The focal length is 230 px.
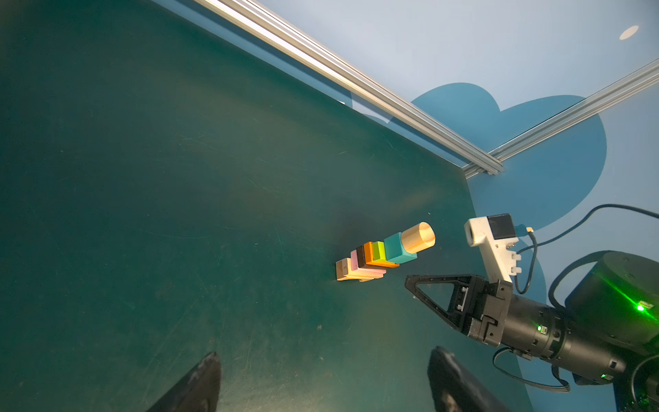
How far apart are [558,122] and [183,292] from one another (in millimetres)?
958

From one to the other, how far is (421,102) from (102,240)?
0.647 m

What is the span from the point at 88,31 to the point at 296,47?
27.2 centimetres

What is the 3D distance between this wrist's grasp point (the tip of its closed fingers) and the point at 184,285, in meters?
0.238

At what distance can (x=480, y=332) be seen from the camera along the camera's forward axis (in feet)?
0.803

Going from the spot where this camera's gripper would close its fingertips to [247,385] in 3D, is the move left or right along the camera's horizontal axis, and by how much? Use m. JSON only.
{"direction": "left", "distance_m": 0.091}

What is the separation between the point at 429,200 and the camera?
63.0cm

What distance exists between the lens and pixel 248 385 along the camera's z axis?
274mm

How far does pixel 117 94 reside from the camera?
0.287 metres

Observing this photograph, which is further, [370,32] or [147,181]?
[370,32]

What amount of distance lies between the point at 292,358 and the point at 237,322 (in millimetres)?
88

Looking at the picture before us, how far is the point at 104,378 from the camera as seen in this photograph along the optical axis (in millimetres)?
213

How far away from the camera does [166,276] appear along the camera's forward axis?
0.855 ft

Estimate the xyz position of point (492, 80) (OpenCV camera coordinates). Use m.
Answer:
(0.388, -0.315, 0.534)

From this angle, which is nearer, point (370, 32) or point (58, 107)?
point (58, 107)

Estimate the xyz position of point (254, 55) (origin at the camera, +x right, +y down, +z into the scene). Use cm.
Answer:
(-13.2, -29.7, 43.0)

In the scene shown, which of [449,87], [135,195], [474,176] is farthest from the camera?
[474,176]

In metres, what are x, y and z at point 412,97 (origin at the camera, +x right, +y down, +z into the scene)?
(0.212, -0.289, 0.556)

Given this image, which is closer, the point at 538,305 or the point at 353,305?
the point at 538,305

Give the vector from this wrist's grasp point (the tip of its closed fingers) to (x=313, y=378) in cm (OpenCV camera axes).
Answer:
(-1.5, 14.5, 22.4)

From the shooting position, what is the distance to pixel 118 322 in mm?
229

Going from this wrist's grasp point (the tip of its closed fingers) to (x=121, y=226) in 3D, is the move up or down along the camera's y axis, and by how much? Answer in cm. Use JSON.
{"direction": "up", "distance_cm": 5.1}

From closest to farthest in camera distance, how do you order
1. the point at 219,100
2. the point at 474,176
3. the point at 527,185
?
1. the point at 219,100
2. the point at 527,185
3. the point at 474,176

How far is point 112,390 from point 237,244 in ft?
0.572

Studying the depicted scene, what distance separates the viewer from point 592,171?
596 mm

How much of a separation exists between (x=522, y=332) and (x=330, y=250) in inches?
10.26

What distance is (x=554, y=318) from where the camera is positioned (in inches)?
9.48
